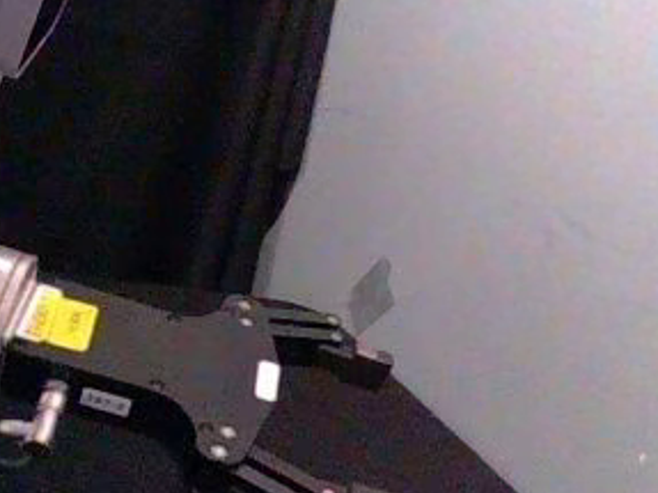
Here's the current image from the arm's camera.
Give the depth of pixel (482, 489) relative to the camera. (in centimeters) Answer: 60.2cm
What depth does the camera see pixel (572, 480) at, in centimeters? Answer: 57.9cm
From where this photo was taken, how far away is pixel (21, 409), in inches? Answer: 13.1in
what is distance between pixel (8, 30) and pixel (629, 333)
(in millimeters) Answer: 430mm
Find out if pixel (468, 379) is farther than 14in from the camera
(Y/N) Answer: Y
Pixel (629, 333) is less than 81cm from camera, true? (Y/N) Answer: Y
